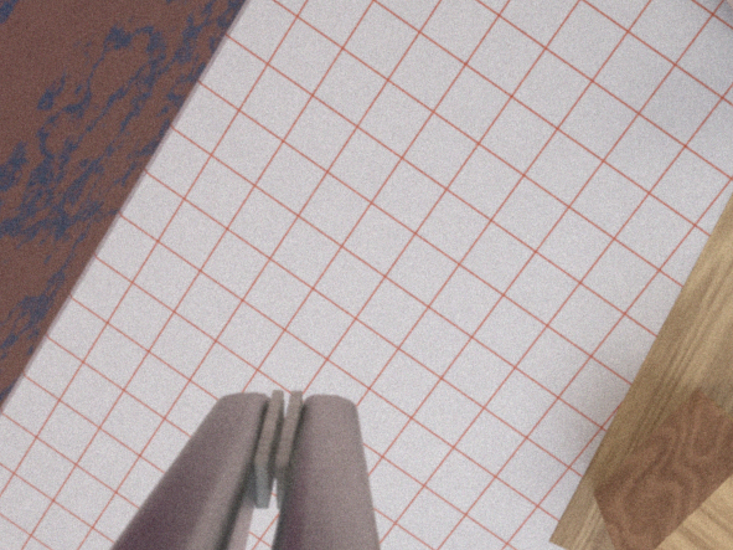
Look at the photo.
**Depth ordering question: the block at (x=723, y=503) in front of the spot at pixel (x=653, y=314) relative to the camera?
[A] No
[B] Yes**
B

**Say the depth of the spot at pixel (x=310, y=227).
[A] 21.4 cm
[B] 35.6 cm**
A

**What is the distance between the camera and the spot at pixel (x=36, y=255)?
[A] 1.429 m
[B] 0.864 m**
B

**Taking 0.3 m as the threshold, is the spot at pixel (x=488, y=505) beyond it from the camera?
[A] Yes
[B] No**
B

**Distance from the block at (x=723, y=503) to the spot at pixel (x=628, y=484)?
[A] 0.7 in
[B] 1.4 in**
B

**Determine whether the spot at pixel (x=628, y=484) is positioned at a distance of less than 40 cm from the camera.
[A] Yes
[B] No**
A

